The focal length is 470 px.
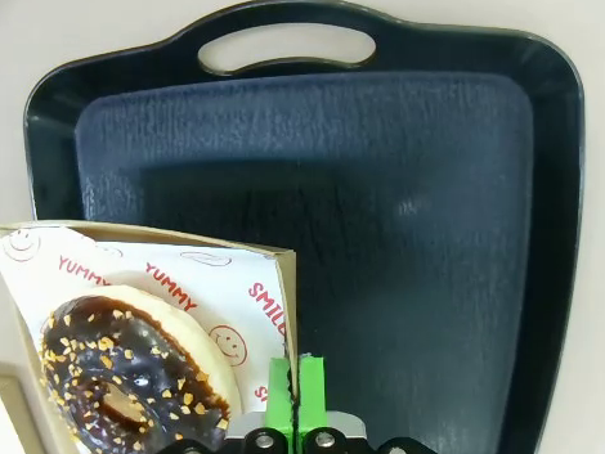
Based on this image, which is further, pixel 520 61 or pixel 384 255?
pixel 384 255

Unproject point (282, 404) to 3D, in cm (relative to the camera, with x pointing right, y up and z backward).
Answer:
(-0.5, -4.7, -11.8)

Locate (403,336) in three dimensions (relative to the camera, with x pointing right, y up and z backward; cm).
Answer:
(5.7, -6.0, -25.1)

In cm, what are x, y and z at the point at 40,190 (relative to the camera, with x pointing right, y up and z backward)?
(-14.4, 2.2, -22.9)

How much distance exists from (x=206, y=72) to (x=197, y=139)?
1.40 inches

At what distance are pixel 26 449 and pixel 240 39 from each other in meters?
0.327

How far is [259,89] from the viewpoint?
22.9 cm

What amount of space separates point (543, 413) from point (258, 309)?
0.190 metres

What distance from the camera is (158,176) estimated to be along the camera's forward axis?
244 millimetres

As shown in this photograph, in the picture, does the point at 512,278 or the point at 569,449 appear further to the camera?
the point at 569,449

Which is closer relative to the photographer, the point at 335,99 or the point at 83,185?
the point at 335,99

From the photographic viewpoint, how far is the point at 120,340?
0.137 m

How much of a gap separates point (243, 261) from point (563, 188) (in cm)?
16.5

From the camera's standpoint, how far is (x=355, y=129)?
0.750 feet

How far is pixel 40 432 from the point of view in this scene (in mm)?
302

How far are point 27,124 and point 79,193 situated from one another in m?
0.052

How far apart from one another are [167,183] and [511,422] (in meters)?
0.249

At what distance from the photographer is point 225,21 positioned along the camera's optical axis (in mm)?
194

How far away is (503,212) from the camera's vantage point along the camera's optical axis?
0.231m

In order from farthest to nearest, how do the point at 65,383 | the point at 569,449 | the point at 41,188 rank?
the point at 569,449 → the point at 41,188 → the point at 65,383

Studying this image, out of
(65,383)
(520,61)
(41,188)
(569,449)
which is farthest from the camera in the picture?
(569,449)

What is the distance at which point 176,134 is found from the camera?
238 mm

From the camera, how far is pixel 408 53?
0.209m
